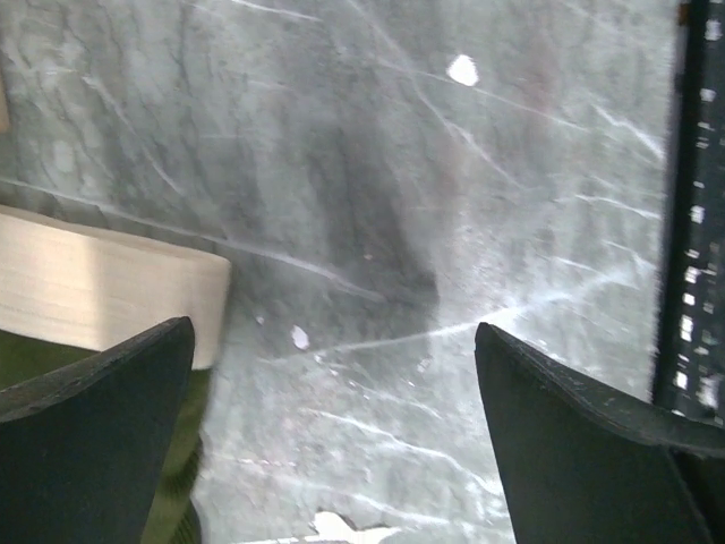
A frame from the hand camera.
Prompt: is the camera less than 7 cm away from the spot at x=144, y=405
a) No
b) Yes
Response: a

Prompt: Estimate the camera's range to the spot at x=398, y=432.
a) 8.6 cm
b) 18.7 cm
Response: b

Prompt: Give me the depth of the spot at x=494, y=262.
a) 17.6 cm
b) 12.3 cm
c) 25.2 cm
Response: a

Prompt: Say the depth of the spot at x=399, y=235.
a) 17.1 cm
b) 7.1 cm
c) 11.0 cm
d) 4.5 cm
Response: a

Prompt: Please report the distance between the lens and the spot at x=403, y=78.
a) 16.1 cm
b) 7.7 cm
c) 33.7 cm
Response: a

Prompt: I'd like the distance from the camera to the spot at x=415, y=461.
a) 19.0 cm
b) 11.8 cm
c) 49.1 cm
d) 30.5 cm
Response: a

